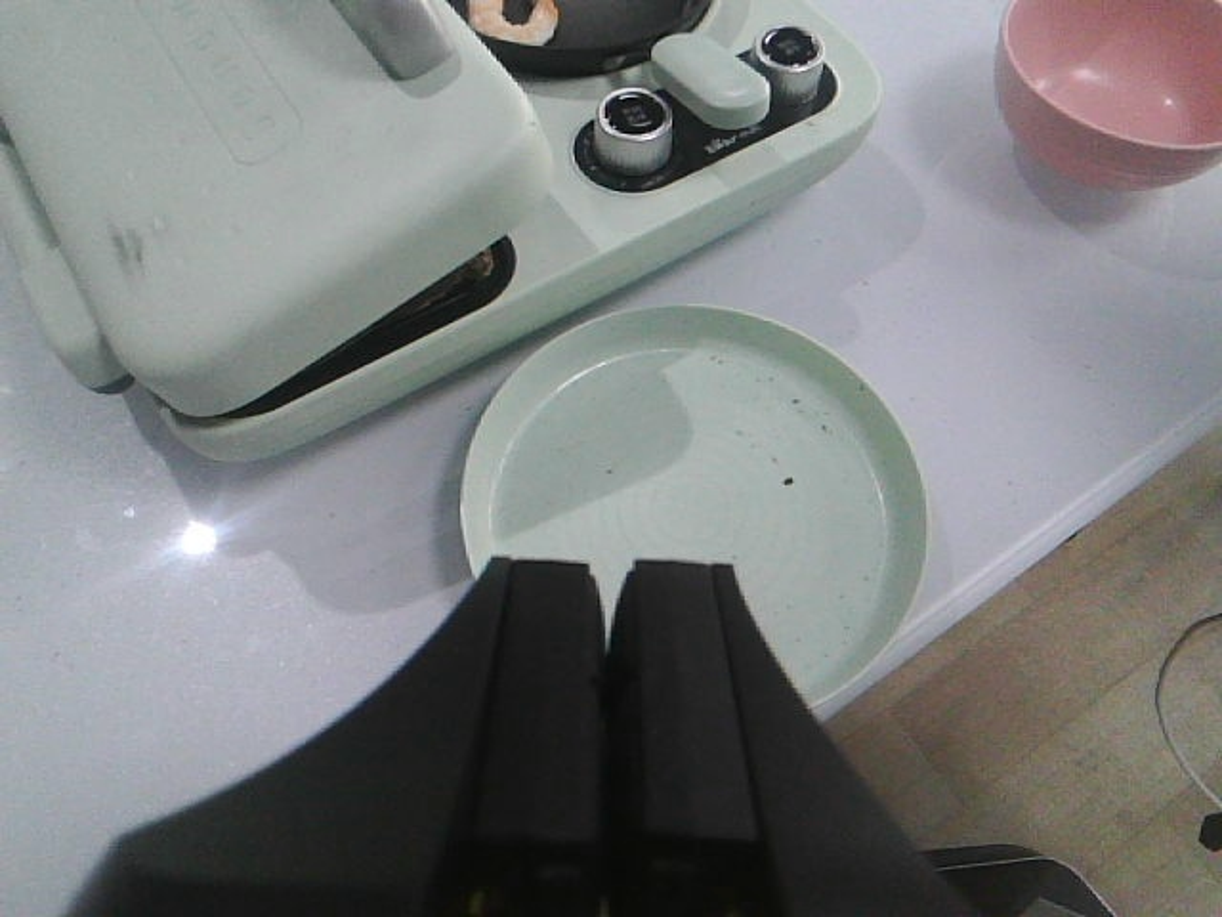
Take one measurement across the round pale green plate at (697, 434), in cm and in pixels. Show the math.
Physical size ≈ 18.3 cm
Edge pixels: (496, 395), (922, 563)
Size in the image = √((922 − 496)² + (563 − 395)²) = 458 px
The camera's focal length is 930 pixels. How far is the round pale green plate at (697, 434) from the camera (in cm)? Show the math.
Depth = focal length × physical size / size in the image = 930 × 18.3 / 458 = 37.2 cm
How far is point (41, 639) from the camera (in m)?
0.358
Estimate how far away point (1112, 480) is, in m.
0.404
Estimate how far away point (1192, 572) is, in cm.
123.1
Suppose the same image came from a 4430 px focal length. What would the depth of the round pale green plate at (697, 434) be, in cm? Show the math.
Depth = focal length × physical size / size in the image = 4430 × 18.3 / 458 = 177.0 cm
